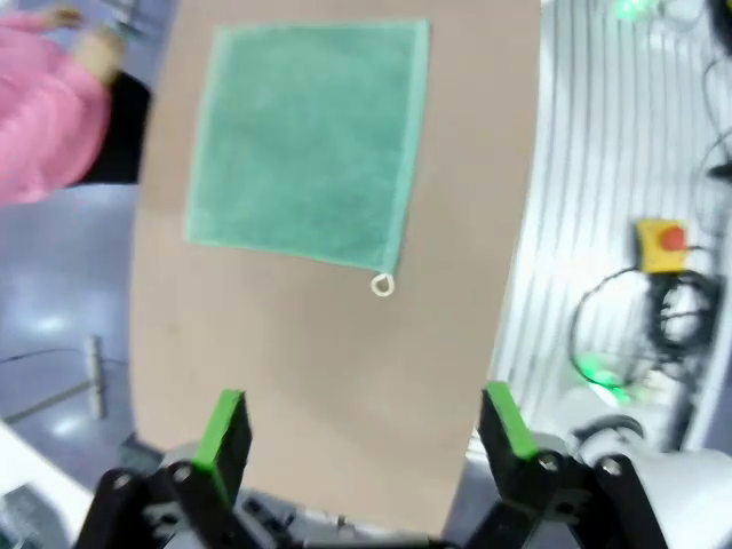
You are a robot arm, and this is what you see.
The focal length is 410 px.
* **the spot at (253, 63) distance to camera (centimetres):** 54.6
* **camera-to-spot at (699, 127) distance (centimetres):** 51.5
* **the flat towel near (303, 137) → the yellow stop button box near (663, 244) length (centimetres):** 54.3
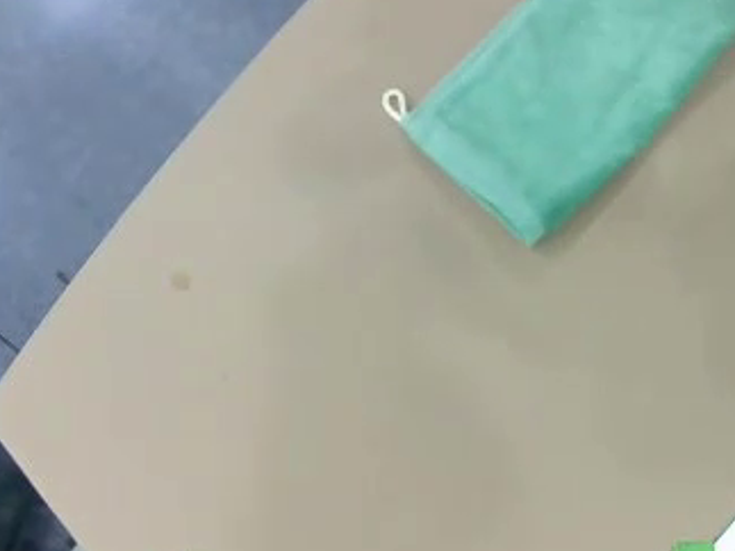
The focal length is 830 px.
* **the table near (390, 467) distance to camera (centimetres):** 66.8
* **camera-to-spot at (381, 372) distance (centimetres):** 68.8
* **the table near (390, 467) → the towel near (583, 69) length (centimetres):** 37.8
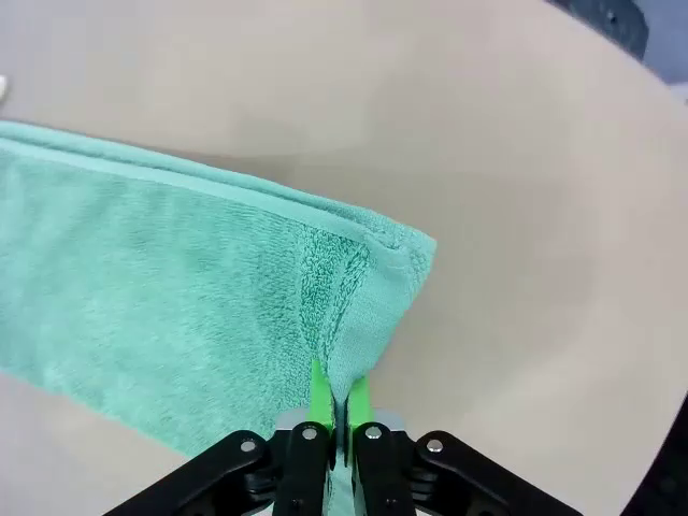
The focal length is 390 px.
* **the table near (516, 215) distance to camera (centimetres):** 22.5
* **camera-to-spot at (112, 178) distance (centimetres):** 17.5
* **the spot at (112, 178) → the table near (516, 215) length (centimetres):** 23.5
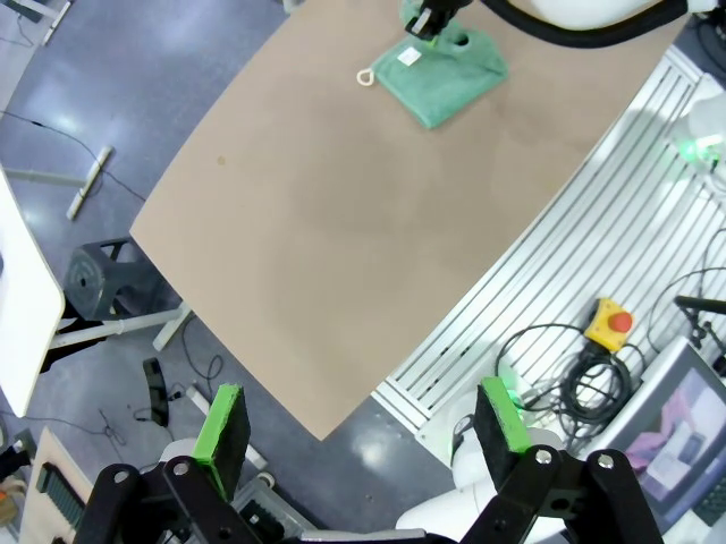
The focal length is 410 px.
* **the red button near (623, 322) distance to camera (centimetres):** 62.0
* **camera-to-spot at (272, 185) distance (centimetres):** 71.2
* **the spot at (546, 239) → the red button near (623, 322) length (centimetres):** 21.8
